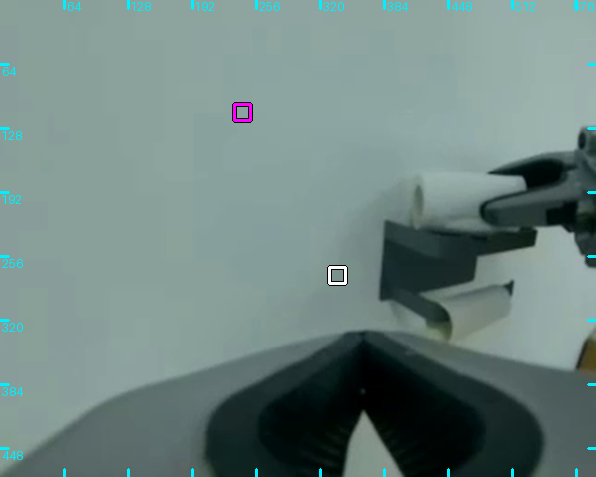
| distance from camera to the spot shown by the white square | 271 millimetres |
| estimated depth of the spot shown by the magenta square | 213 millimetres |
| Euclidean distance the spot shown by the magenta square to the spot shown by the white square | 174 millimetres |
